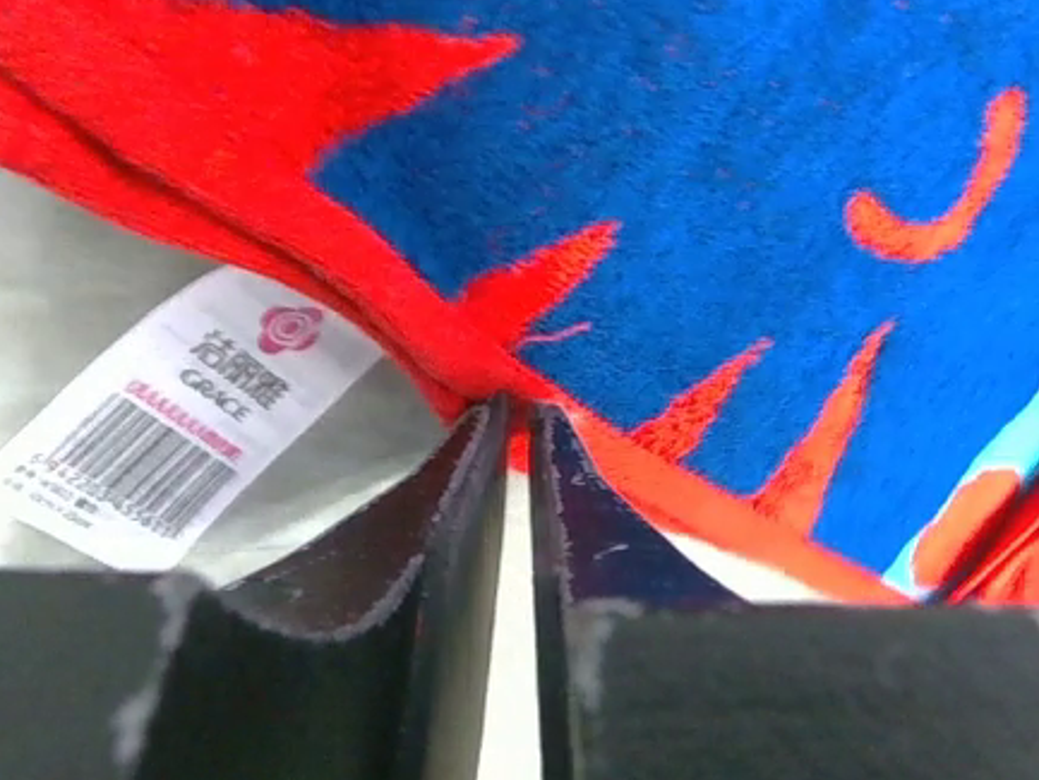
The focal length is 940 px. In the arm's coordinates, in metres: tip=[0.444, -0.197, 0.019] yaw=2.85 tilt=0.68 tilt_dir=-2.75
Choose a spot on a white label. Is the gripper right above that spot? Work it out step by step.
White label: pixel (147, 447)
Going straight down, the gripper lands at: (490, 397)
Error right in the image ≈ -0.051 m
Error up in the image ≈ 0.008 m (measured parallel to the ground, though from here the point appears below the landing spot)
Image right, in the arm's axes = (cos(yaw), sin(yaw)) = (cos(2.85), sin(2.85)) = (-0.958, 0.287)
Image up, in the arm's axes = (-sin(yaw), cos(yaw)) = (-0.287, -0.958)
Move = error right · image right + error up · image up = -0.051 · (-0.958, 0.287) + 0.008 · (-0.287, -0.958) = (0.047, -0.022) m
Goal = tip + move = (0.444, -0.197) + (0.047, -0.022) = (0.491, -0.219) m
Length of the move = √(0.047² + (-0.022)²) = 0.052 m
Lined up (within 0.02 m)? 0.052 ≥ 0.02, so no
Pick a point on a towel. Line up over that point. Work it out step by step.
Towel: pixel (646, 68)
Going straight down, the gripper lands at: (490, 397)
Error right in the image ≈ 0.027 m
Error up in the image ≈ 0.051 m
Image right, in the arm's axes = (cos(yaw), sin(yaw)) = (cos(2.85), sin(2.85)) = (-0.958, 0.287)
Image up, in the arm's axes = (-sin(yaw), cos(yaw)) = (-0.287, -0.958)
Move = error right · image right + error up · image up = 0.027 · (-0.958, 0.287) + 0.051 · (-0.287, -0.958) = (-0.041, -0.041) m
Goal = tip + move = (0.444, -0.197) + (-0.041, -0.041) = (0.403, -0.238) m
Length of the move = √((-0.041)² + (-0.041)²) = 0.058 m
Lined up before the move (within 0.02 m)? 0.058 ≥ 0.02, so no
